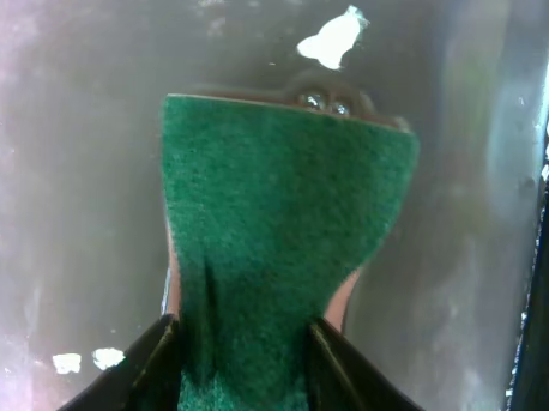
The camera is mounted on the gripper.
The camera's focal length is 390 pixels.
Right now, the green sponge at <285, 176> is 4.1 cm from the gripper tips.
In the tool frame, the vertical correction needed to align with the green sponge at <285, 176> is 3.9 cm up.
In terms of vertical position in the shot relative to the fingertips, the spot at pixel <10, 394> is further down.
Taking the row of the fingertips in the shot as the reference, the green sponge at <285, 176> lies above it.
